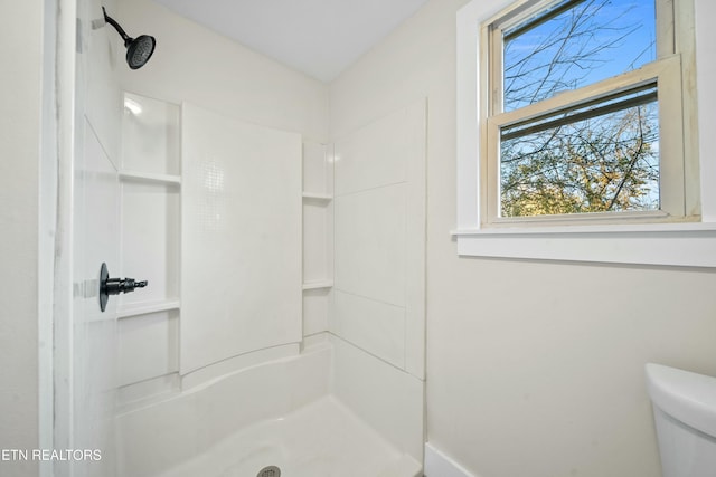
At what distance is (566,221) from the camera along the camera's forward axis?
0.84 m

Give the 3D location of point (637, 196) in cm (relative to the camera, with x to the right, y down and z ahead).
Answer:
(79, -12, 73)

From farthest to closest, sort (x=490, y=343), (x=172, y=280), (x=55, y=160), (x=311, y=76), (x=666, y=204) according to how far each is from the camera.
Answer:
(x=311, y=76) > (x=172, y=280) > (x=490, y=343) > (x=666, y=204) > (x=55, y=160)

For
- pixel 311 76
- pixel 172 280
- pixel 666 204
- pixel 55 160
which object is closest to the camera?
pixel 55 160

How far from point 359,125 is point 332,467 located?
1.80 meters

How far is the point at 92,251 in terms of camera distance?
63 cm

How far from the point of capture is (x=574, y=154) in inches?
33.5

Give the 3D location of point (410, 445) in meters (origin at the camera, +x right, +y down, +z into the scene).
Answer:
(0.24, 0.95, 1.20)

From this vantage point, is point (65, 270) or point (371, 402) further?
point (371, 402)

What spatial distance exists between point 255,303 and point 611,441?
148 cm

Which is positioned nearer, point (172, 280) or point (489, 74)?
point (489, 74)

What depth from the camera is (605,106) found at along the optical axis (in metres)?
0.79

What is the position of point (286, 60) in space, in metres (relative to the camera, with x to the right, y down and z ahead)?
(-0.43, -1.07, 1.57)

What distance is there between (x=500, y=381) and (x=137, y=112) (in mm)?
1853

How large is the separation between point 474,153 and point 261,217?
3.66 ft

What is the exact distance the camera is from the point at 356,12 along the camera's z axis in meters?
1.24

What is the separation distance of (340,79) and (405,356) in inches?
67.0

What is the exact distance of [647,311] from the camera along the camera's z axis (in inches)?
26.4

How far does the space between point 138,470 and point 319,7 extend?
7.17 ft

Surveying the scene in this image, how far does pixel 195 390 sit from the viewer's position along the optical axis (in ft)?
4.11

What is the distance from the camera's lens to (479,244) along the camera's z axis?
979 millimetres

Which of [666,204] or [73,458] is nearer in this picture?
[73,458]

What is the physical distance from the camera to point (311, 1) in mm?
1181
